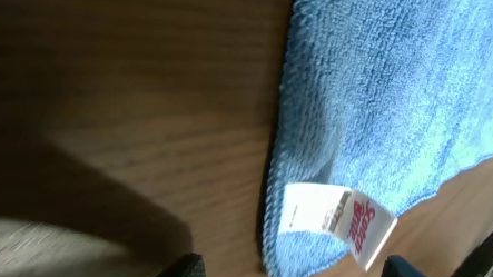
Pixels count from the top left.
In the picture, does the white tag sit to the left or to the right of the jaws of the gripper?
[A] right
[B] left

[A]

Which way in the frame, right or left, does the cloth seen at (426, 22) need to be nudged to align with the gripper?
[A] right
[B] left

[B]

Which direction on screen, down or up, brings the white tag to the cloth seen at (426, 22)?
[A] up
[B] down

[A]

